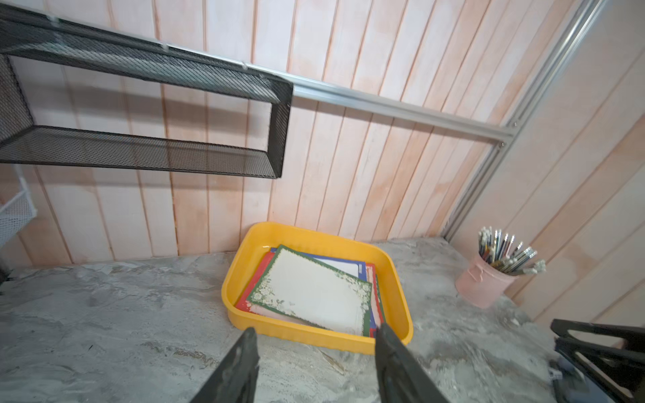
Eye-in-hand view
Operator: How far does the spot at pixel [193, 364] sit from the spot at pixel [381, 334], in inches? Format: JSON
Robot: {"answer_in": 15.0}
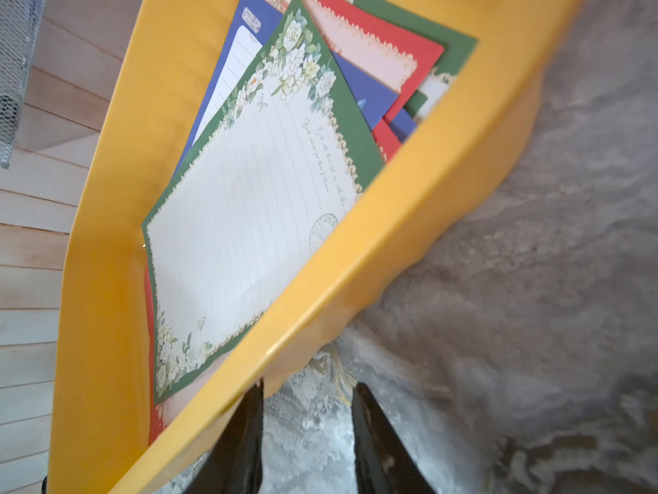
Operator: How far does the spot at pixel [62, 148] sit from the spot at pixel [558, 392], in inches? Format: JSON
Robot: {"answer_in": 26.0}
